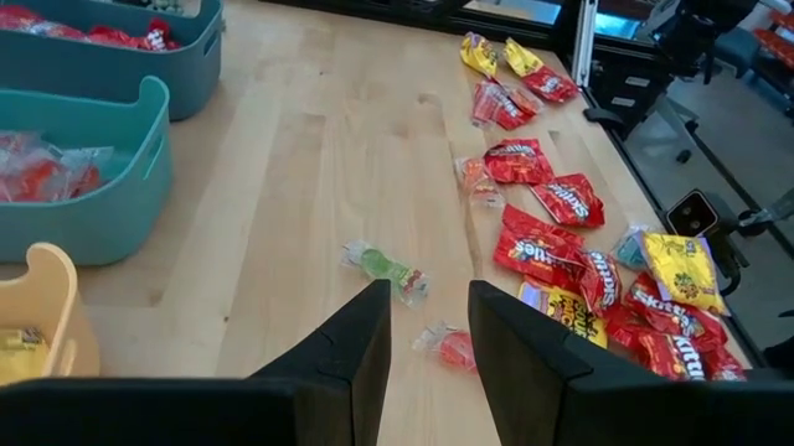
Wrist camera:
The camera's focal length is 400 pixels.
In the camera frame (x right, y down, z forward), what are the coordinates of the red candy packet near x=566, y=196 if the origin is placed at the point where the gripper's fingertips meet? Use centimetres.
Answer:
(16.1, -5.1, 30.5)
